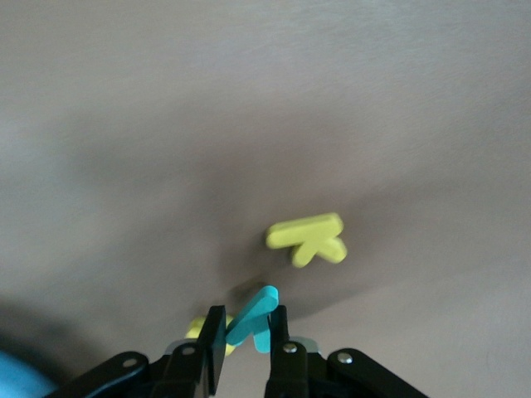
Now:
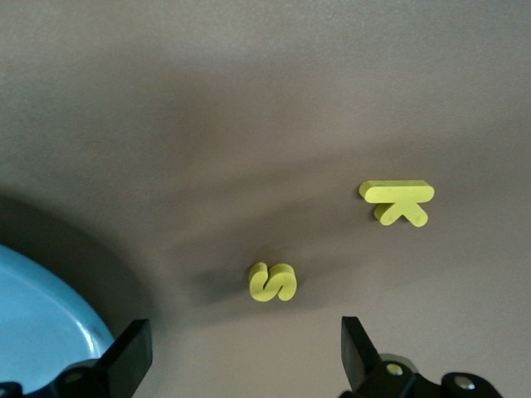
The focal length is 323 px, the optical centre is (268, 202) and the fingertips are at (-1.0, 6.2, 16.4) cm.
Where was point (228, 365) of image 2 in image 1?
out of view
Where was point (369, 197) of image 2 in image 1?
[273, 244]
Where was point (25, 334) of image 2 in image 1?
out of view
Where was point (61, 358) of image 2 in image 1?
out of view
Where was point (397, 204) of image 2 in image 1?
[307, 243]
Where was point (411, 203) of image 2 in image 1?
[322, 239]
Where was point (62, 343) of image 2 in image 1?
out of view
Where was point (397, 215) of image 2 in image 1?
[311, 255]
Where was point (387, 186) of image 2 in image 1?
[289, 229]
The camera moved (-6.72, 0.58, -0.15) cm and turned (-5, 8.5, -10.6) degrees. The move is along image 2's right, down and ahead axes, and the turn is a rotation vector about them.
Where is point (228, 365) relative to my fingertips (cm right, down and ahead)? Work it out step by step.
Same point in image 1: out of view, so can't triangulate
Depth ≈ 19.8 cm
Right of the camera = (x - centre x) × depth / focal length = (228 - 268) × 19.8 / 323 = -2.5 cm
Down from the camera = (y - centre y) × depth / focal length = (365 - 202) × 19.8 / 323 = 10.0 cm
Offset = (right, down, depth) - fingertips = (-2.5, 10.0, 19.8) - (-1.0, 6.2, 16.4) = (-1.5, 3.8, 3.4) cm
Between the fingers? no
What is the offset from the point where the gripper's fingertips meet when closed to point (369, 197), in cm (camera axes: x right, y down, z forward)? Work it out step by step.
Same point in image 1: (273, 244)
Lens distortion: small
Corrected for the turn = (273, 244) rotated by (5, -8.5, 10.6) degrees = (220, 212)
Parallax in x = 220 - 369 = -149 px
Pixels from centre = 220 - 268 = -48 px
Depth = (focal length × move right - pixels from centre × move ahead) / parallax = (323 × (-6.72) - (-48) × (-0.15)) / (-149) = (-2170.56 - 7.2) / (-149) = -2177.76 / (-149) = 14.6 cm
Right of the camera = (x - centre x) × depth / focal length = (369 - 268) × 14.6 / 323 = 4.6 cm
Down from the camera = (y - centre y) × depth / focal length = (197 - 202) × 14.6 / 323 = -0.2 cm
Offset = (right, down, depth) - fingertips = (4.6, -0.2, 14.6) - (-1.0, 6.2, 16.4) = (5.6, -6.4, -1.8) cm
Between the fingers? no
